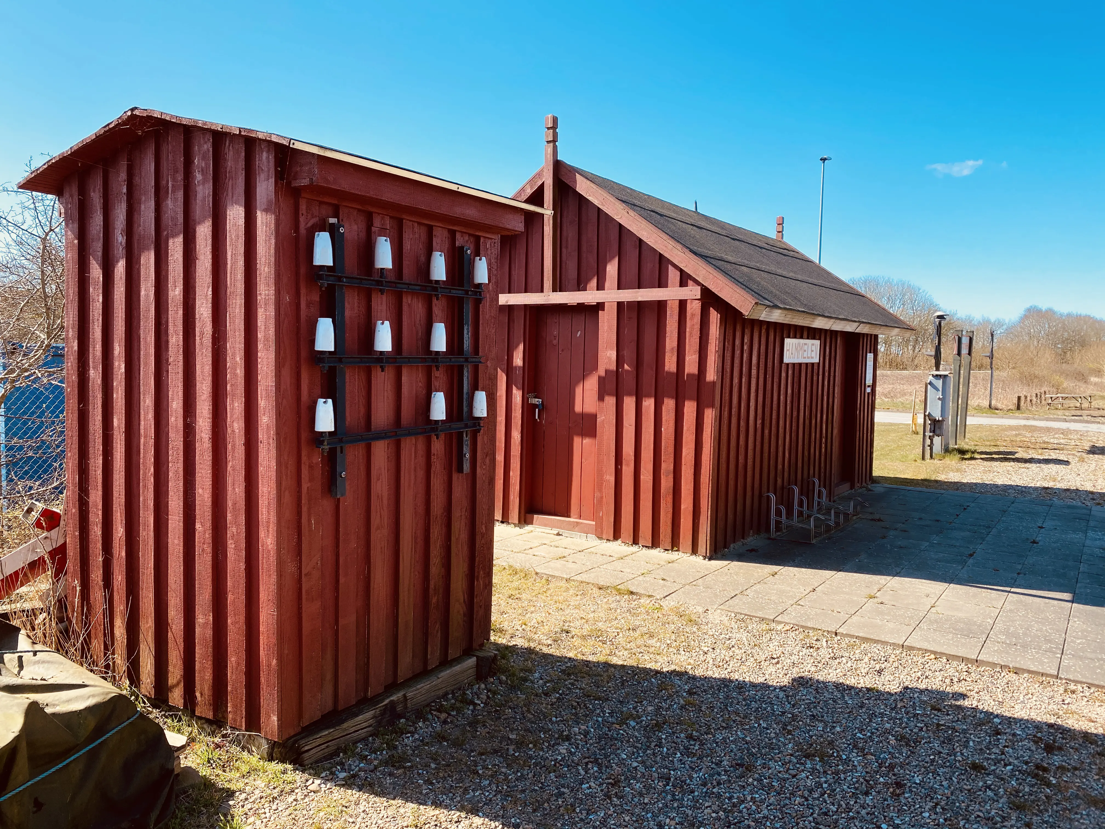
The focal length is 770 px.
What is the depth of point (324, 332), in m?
3.557
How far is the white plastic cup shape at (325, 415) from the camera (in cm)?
360.0
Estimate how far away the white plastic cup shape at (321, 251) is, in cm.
354.5
